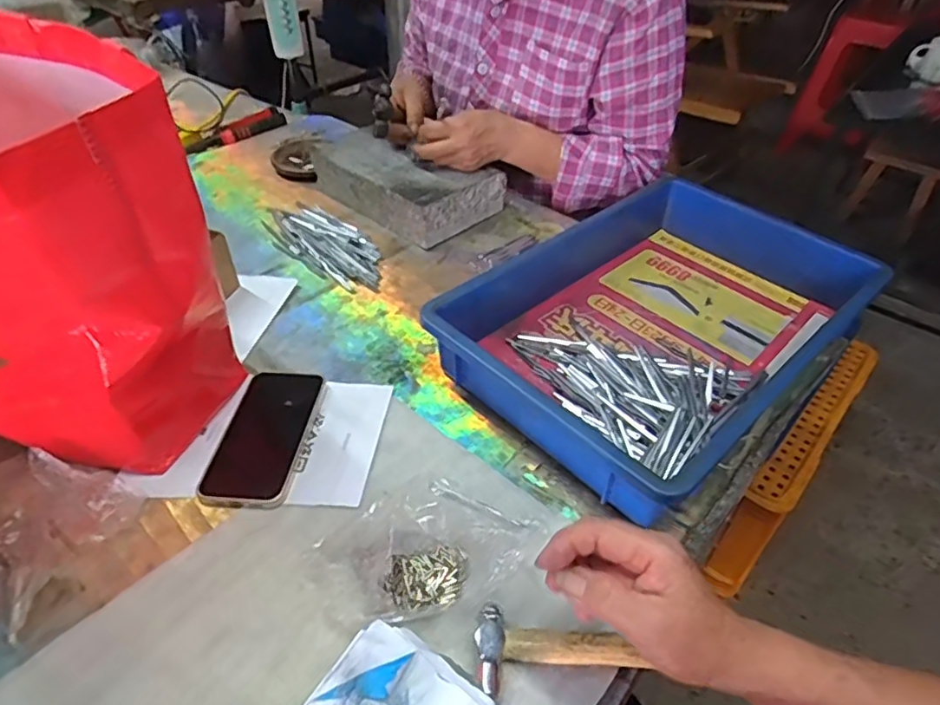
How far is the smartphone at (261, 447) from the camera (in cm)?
53.5
